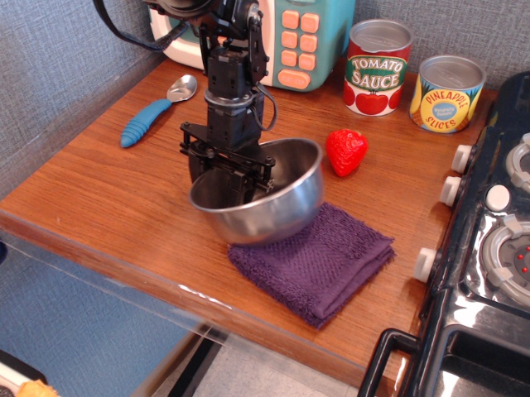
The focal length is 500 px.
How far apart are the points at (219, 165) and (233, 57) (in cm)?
10.2
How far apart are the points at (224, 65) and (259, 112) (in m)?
0.06
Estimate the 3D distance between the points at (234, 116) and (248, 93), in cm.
2.5
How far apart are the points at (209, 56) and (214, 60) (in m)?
0.005
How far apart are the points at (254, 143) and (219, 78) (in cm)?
7.0
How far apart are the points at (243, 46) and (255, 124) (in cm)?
6.6
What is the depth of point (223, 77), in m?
0.40
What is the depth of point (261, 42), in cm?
39.7
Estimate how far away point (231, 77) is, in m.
0.39
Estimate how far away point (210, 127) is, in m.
0.43
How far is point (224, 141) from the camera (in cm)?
42.3
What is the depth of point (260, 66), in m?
0.41
